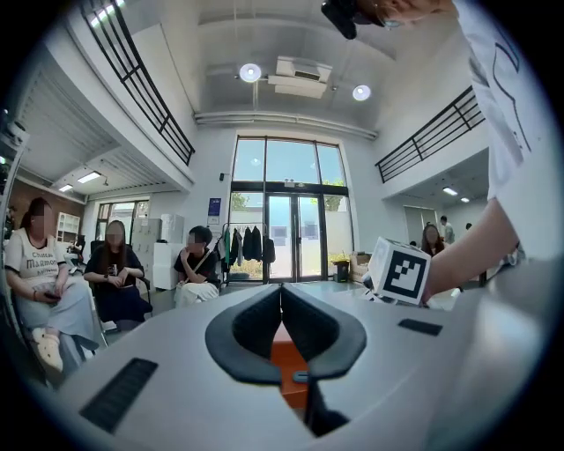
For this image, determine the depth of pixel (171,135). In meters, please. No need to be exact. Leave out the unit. 2.2
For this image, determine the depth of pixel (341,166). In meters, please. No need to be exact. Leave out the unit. 4.0
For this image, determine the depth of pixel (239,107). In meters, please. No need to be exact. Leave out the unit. 3.4
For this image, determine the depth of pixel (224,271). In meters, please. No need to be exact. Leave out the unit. 2.7
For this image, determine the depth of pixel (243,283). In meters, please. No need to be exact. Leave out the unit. 3.0
